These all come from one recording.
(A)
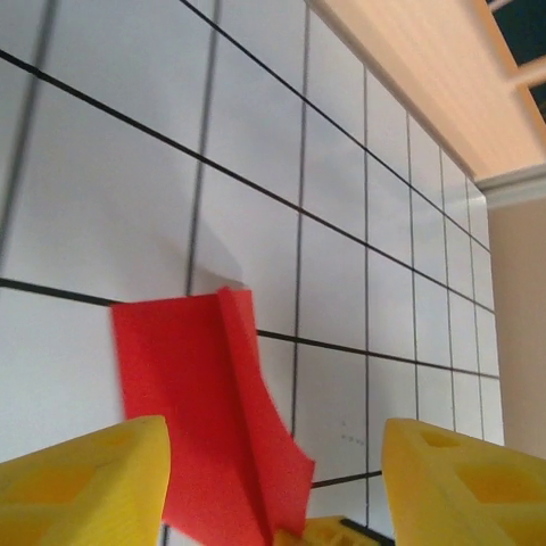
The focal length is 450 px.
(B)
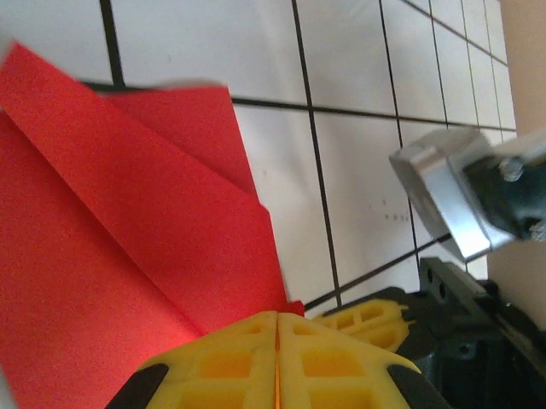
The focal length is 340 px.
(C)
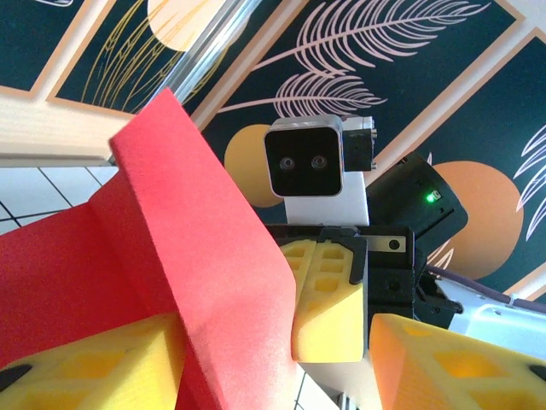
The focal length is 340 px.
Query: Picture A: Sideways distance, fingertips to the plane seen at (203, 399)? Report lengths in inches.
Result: 1.5 inches to the left
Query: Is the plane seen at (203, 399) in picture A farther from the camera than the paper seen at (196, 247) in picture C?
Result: Yes
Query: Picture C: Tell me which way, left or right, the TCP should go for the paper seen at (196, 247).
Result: Left
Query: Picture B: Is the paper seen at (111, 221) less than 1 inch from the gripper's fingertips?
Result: No
